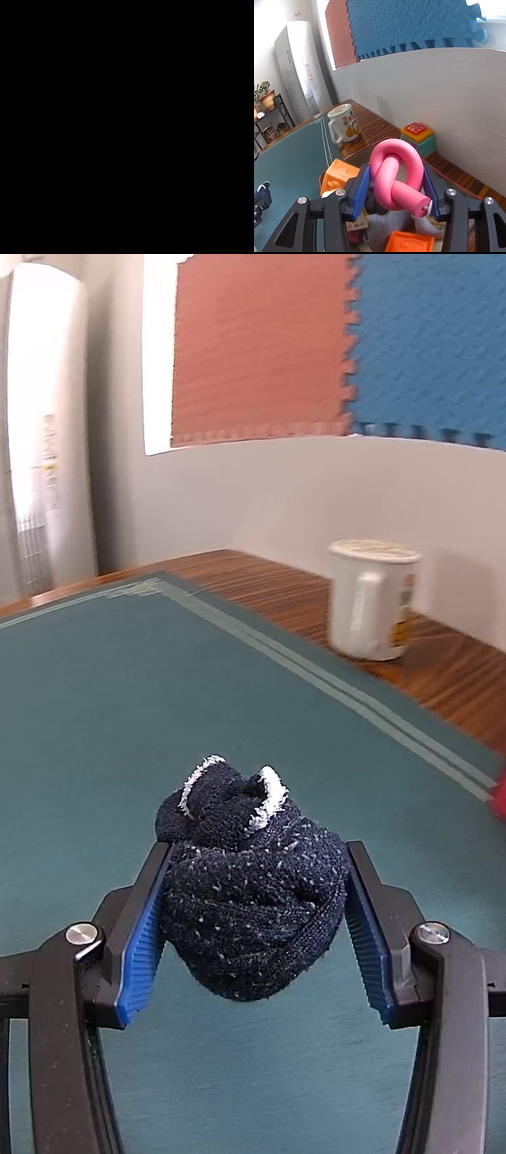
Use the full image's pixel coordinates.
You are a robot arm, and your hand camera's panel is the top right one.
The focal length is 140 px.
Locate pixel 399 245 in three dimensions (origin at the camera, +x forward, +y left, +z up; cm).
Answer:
(10.6, -1.7, -13.4)

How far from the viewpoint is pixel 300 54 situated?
106.9cm

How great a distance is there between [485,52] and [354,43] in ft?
1.838

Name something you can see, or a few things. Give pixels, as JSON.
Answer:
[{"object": "red box", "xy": [461, 189]}]

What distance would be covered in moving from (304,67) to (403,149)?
146.8cm

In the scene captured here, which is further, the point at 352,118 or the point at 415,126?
the point at 352,118

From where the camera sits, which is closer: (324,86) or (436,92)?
(436,92)

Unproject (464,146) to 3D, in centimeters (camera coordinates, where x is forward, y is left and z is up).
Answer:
(20.0, -14.7, -3.4)

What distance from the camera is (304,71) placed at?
1.161 meters

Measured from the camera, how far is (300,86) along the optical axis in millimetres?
1163

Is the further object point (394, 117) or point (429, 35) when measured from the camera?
point (394, 117)

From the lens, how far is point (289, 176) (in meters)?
0.349

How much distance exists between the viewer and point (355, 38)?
1.637 ft

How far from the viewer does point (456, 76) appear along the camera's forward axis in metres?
0.160

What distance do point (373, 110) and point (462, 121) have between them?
422 mm

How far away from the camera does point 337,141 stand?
0.415 metres

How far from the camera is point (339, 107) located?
43.5 centimetres

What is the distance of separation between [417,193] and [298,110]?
67.04 inches
